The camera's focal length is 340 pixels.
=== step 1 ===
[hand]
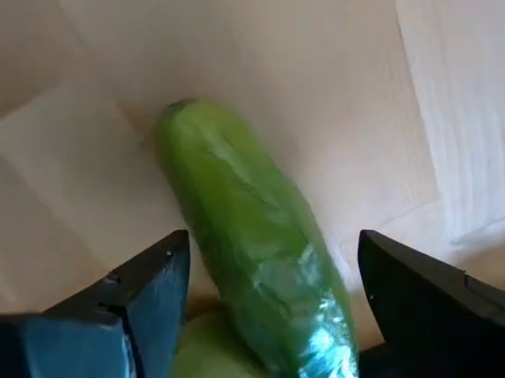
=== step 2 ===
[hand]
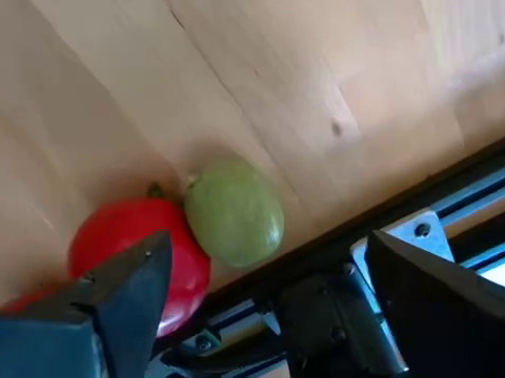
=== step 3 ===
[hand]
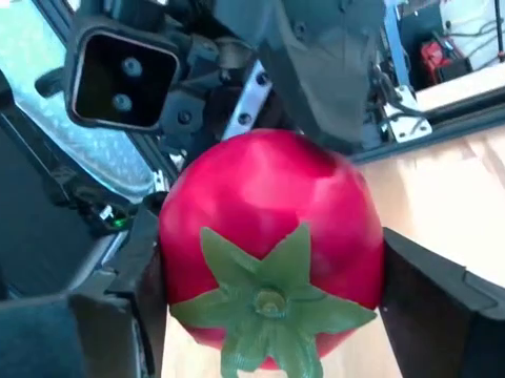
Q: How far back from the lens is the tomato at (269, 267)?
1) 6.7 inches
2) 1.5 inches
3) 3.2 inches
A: 3
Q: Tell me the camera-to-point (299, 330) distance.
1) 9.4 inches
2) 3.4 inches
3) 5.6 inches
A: 2
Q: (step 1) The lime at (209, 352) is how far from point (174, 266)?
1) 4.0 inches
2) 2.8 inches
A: 2
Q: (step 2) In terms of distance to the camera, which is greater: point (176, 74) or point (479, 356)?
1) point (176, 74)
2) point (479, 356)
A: 1
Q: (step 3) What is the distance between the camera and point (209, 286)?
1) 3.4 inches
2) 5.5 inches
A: 1
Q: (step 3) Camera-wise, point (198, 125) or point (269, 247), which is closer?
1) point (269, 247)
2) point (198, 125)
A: 1
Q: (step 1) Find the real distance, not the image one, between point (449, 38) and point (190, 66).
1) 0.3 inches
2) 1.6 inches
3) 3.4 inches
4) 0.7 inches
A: 3
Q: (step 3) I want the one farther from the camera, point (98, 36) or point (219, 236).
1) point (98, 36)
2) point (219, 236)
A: 1
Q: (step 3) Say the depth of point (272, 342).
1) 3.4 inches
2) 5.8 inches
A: 1
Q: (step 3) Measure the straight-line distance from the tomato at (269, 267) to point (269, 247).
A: 0.2 inches.
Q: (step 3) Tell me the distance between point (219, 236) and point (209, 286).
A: 0.6 inches.
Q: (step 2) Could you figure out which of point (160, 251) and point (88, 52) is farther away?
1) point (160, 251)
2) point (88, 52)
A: 2
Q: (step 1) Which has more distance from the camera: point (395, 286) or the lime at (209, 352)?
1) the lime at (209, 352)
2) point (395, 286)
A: 1
